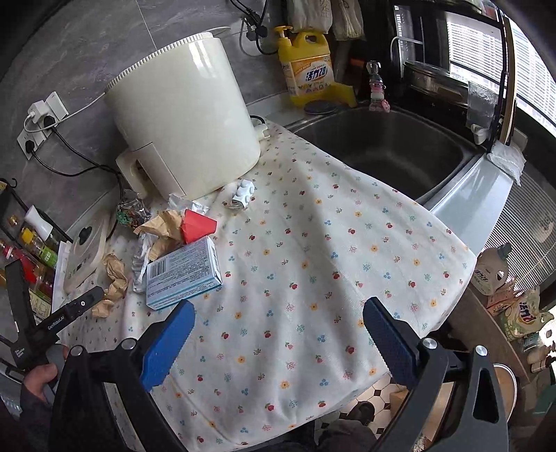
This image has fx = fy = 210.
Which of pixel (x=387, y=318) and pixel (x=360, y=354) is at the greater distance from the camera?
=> pixel (x=360, y=354)
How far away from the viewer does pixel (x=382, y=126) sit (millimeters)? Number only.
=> 451
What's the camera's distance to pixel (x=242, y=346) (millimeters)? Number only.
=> 189
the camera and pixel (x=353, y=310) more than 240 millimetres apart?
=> no
